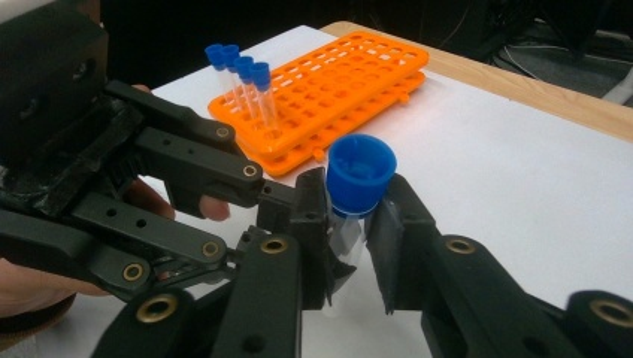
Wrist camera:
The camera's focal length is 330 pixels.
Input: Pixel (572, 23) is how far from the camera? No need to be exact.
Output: 139 cm from the camera.
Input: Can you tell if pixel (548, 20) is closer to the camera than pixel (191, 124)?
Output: no
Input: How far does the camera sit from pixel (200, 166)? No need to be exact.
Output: The depth is 12 cm.
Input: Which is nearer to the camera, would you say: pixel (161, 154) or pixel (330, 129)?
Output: Looks like pixel (161, 154).
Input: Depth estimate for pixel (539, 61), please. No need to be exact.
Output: Somewhere near 158 cm.
